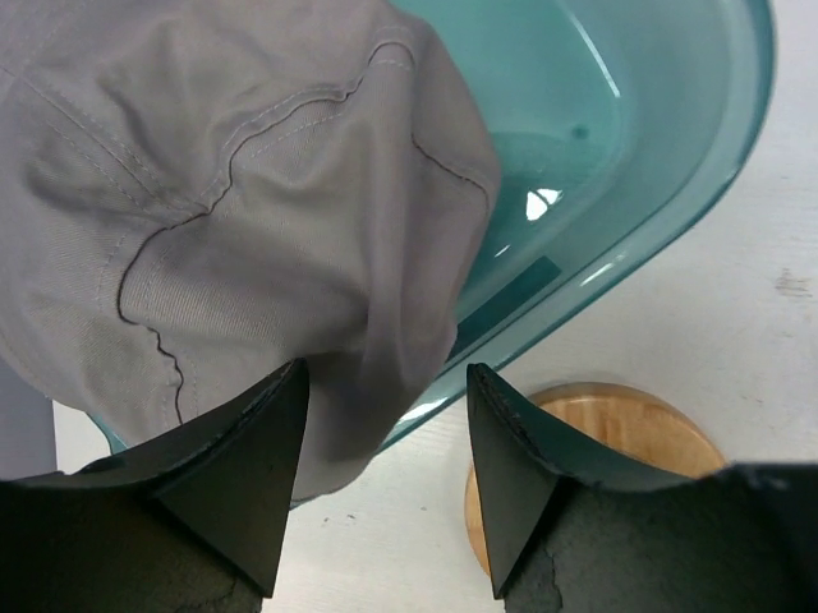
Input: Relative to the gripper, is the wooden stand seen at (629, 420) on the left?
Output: no
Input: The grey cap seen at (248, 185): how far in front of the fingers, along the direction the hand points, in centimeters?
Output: around 4.9 centimeters
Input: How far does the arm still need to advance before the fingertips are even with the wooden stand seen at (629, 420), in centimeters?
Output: around 4.9 centimeters
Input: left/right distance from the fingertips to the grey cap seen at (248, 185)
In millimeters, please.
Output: left 46 millimeters
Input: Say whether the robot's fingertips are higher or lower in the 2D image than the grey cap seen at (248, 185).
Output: lower
